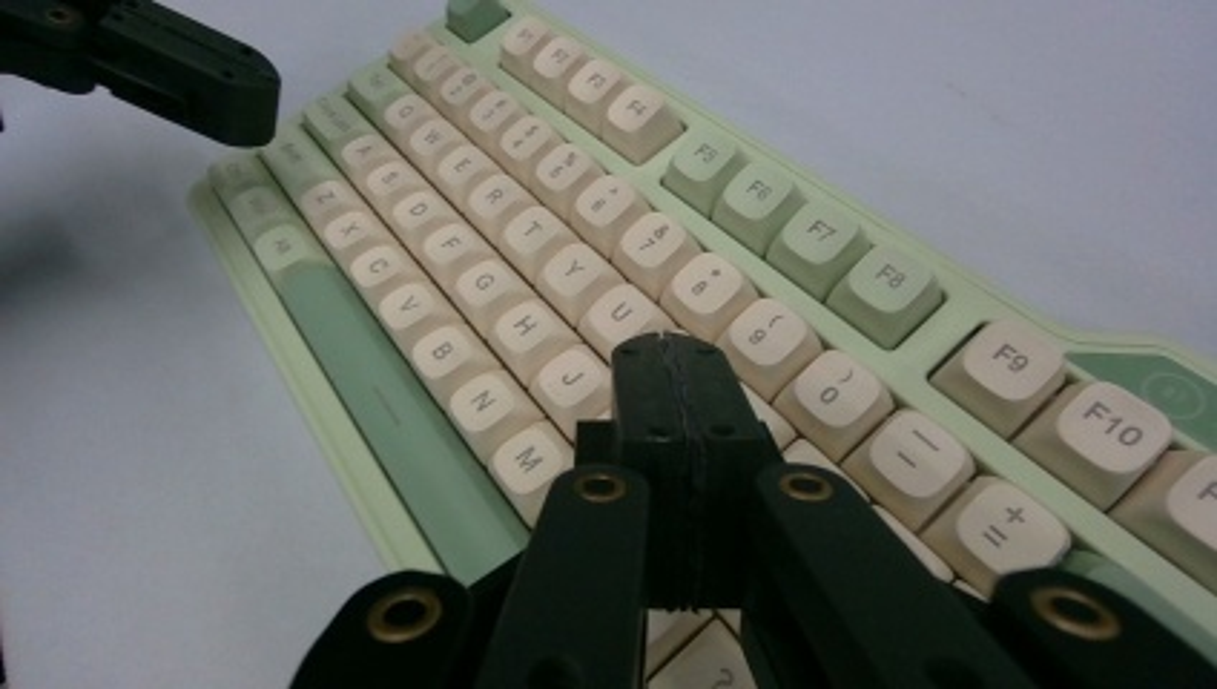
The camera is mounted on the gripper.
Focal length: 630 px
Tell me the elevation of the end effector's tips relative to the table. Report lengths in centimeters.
5 centimetres
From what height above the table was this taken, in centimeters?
15 centimetres
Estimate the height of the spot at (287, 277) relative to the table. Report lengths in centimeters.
3 centimetres
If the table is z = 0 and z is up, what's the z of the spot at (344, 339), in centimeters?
3 centimetres
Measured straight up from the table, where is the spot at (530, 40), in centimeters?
4 centimetres
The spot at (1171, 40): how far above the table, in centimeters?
0 centimetres
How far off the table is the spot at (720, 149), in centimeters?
4 centimetres
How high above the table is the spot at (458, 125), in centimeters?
3 centimetres
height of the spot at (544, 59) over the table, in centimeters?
4 centimetres
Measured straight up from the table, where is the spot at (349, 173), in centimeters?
3 centimetres
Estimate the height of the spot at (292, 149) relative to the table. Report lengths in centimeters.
3 centimetres
